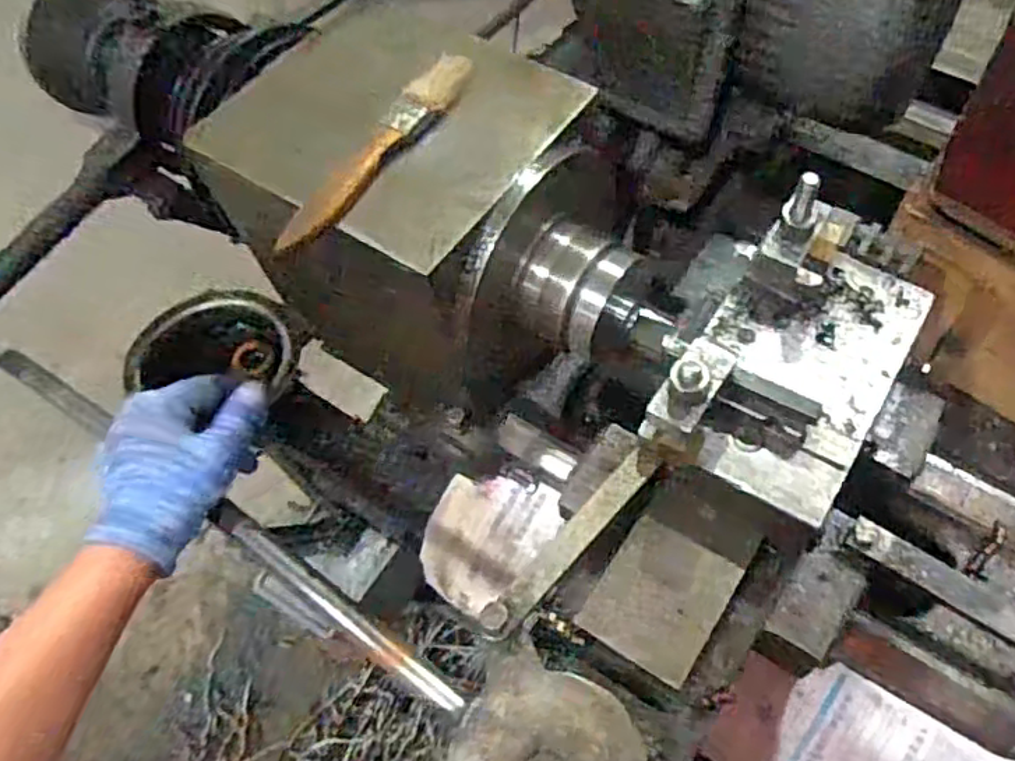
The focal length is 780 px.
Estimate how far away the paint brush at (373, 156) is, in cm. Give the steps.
Edges: (467, 57), (274, 254)
True size across the line of sight ≈ 14.4 cm
Size in pixels = √((467 - 274)² + (254 - 57)²) = 276 px
Distance from the camera = focal length · true size / size in pixels = 780 · 14.4 / 276 = 40.7 cm
